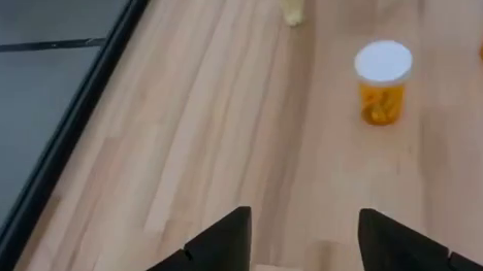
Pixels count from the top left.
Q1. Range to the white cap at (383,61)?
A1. 27.3cm

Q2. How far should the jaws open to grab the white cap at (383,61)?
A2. 4.4cm

